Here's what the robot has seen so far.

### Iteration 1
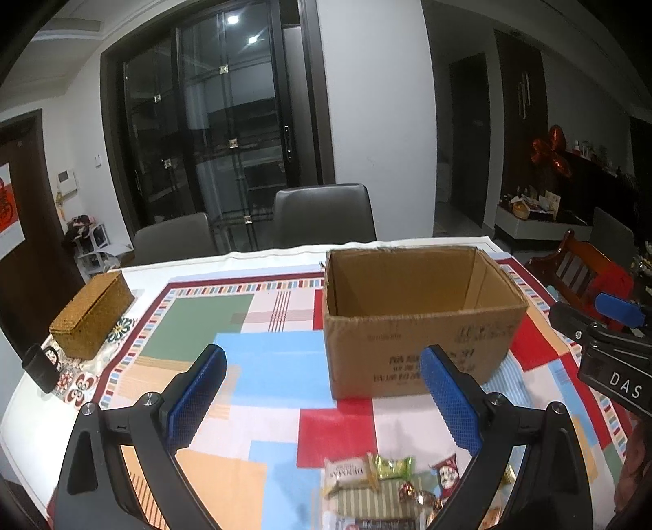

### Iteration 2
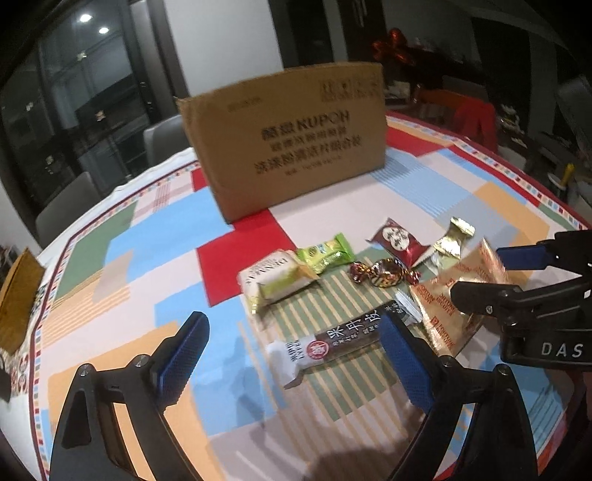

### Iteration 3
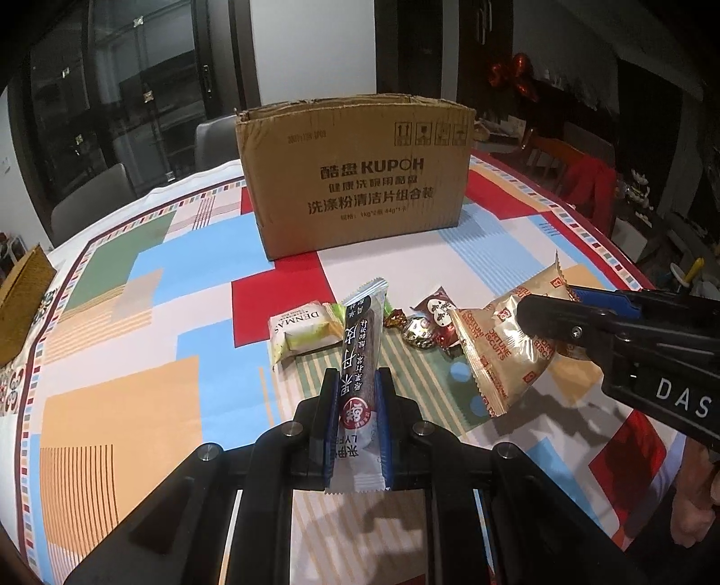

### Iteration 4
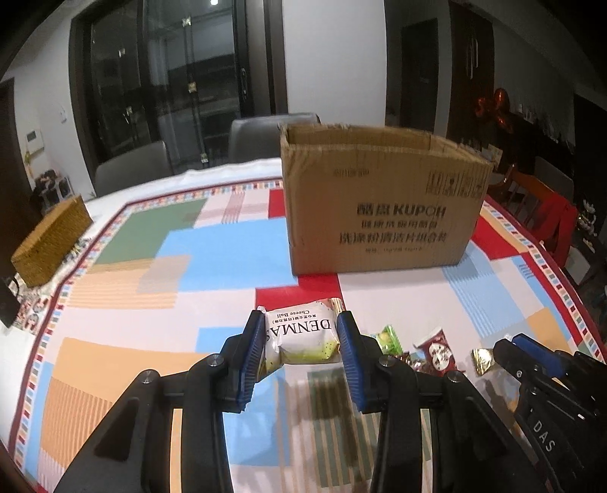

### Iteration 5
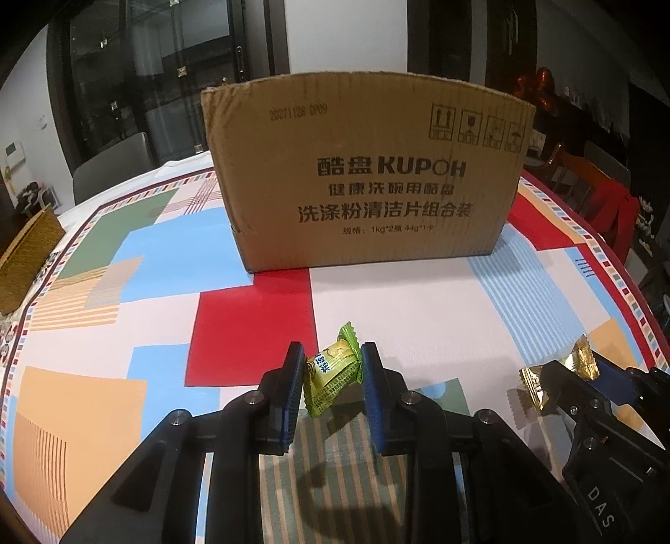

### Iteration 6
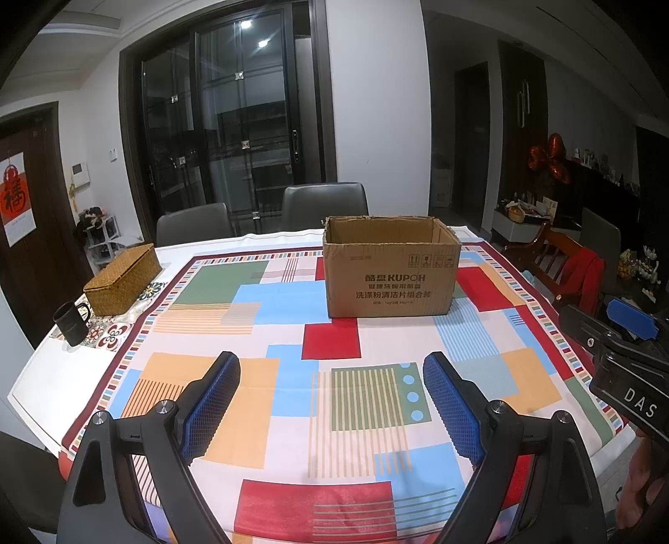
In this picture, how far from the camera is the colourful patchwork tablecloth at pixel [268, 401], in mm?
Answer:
Relative to the camera, the colourful patchwork tablecloth at pixel [268, 401] sits at a depth of 332 millimeters.
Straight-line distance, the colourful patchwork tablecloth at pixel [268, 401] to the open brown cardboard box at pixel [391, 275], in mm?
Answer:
The distance from the colourful patchwork tablecloth at pixel [268, 401] to the open brown cardboard box at pixel [391, 275] is 274 millimeters.
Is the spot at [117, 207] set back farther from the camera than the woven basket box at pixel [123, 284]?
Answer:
yes
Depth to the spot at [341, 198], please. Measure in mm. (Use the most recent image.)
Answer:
The distance from the camera to the spot at [341, 198] is 1081 millimeters.
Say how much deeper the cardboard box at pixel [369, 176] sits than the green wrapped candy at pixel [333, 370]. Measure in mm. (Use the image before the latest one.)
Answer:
The cardboard box at pixel [369, 176] is farther from the camera than the green wrapped candy at pixel [333, 370] by 46 millimeters.
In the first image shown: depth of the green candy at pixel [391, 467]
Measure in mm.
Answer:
As far as I can tell, the green candy at pixel [391, 467] is 210 millimeters from the camera.
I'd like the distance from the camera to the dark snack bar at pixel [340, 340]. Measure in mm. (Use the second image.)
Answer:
The depth of the dark snack bar at pixel [340, 340] is 133 millimeters.
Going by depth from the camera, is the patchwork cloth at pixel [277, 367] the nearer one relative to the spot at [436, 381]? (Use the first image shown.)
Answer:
no
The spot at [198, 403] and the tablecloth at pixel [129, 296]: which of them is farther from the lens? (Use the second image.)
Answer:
Seen from the camera, of the spot at [198, 403] and the tablecloth at pixel [129, 296] the further one is the tablecloth at pixel [129, 296].
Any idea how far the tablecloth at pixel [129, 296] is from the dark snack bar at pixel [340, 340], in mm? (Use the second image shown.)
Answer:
The segment joining the tablecloth at pixel [129, 296] and the dark snack bar at pixel [340, 340] has a length of 232 millimeters.
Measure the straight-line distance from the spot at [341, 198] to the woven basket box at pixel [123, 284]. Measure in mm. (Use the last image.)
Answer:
The spot at [341, 198] and the woven basket box at pixel [123, 284] are 903 millimeters apart.
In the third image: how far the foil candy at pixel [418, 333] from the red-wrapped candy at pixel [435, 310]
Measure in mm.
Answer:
The 3D distance between the foil candy at pixel [418, 333] and the red-wrapped candy at pixel [435, 310] comes to 24 millimeters.
